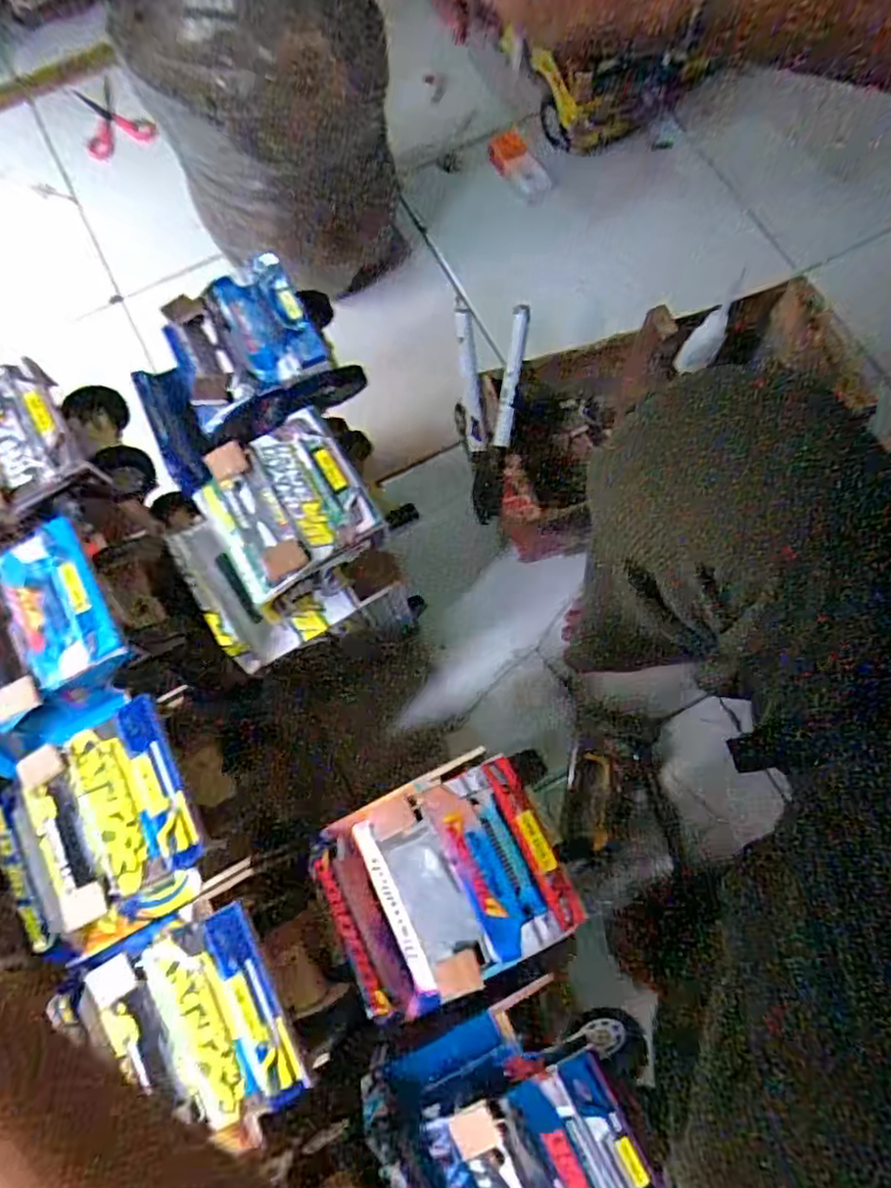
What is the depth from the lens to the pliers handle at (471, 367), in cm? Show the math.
Edge pixels: (461, 297), (477, 454)
Physical size parallel to the image plane ≈ 15.1 cm
Apparent size = √((477 − 461)² + (454 − 297)²) = 158 px
Focal length ≈ 660 px
Depth = focal length × physical size ÷ apparent size = 660 × 15.1 ÷ 158 = 63.1 cm
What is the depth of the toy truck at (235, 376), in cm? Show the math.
Edge pixels: (146, 419), (332, 308)
Physical size parallel to the image plane ≈ 16.6 cm
Apparent size = √((332 − 146)² + (419 − 308)²) = 217 px
Depth = focal length × physical size ÷ apparent size = 660 × 16.6 ÷ 217 = 50.5 cm
